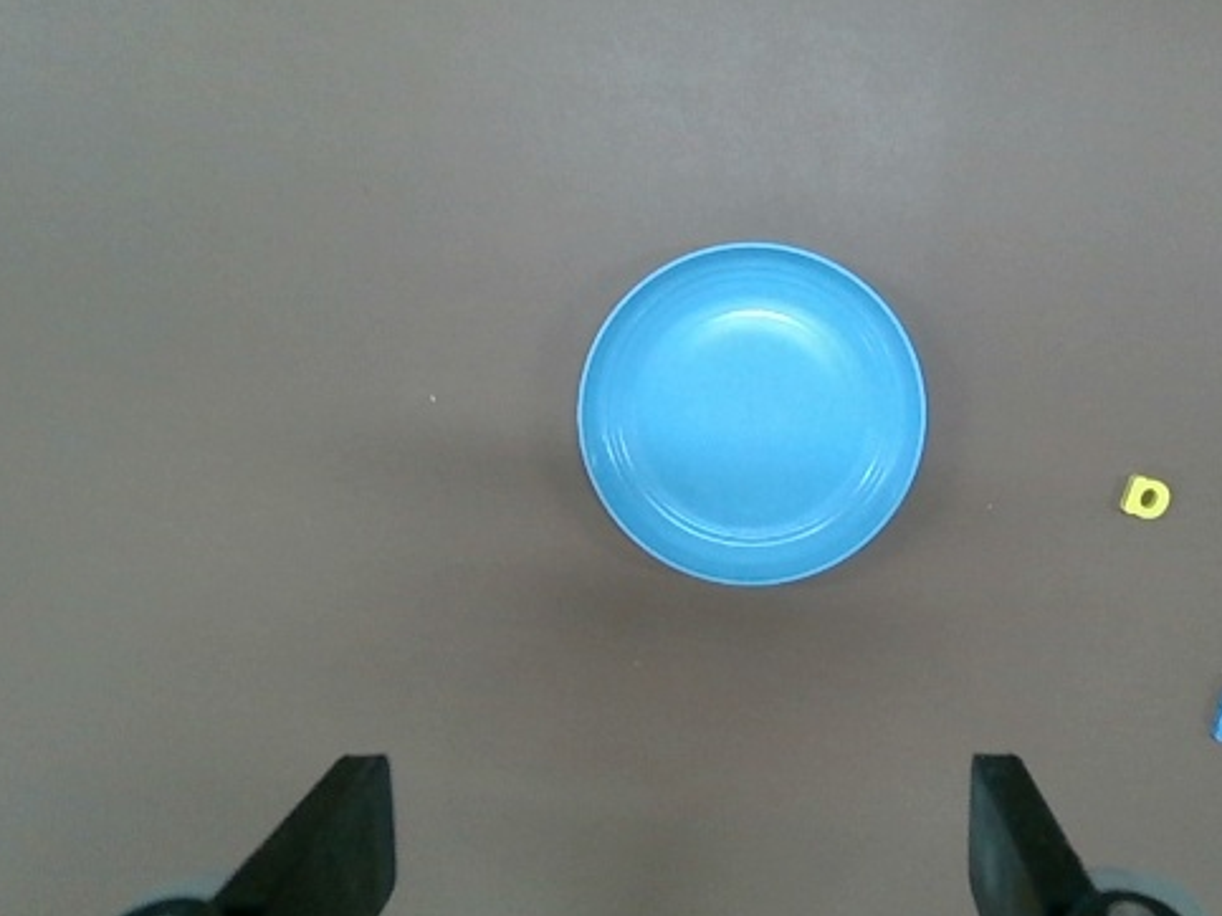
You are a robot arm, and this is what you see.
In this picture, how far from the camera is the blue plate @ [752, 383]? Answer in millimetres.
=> about 572 millimetres
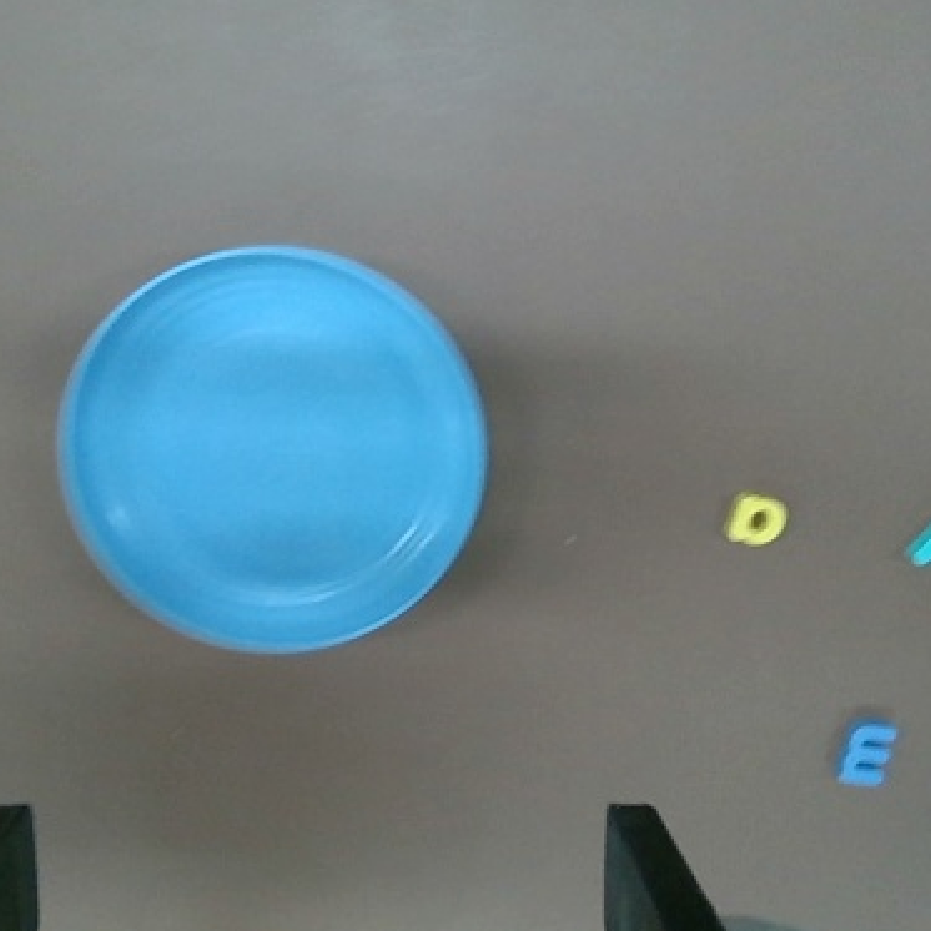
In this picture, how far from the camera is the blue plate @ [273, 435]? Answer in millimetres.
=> about 469 millimetres
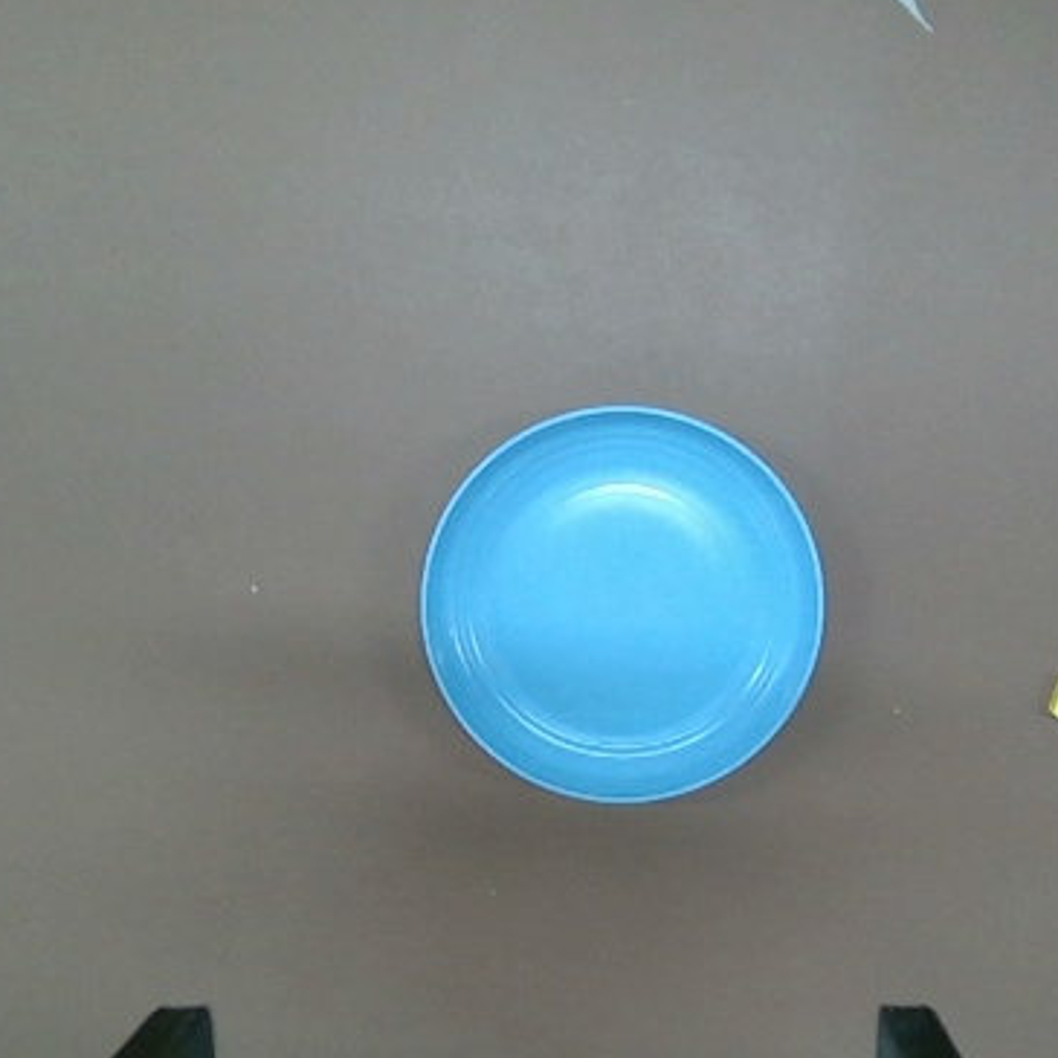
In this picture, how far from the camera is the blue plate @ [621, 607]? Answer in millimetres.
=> about 569 millimetres
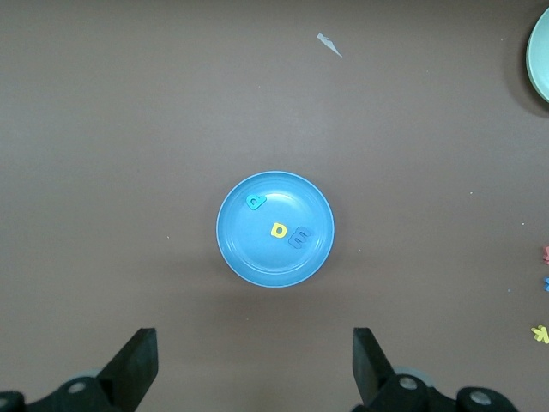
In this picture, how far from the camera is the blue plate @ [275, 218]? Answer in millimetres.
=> about 574 millimetres
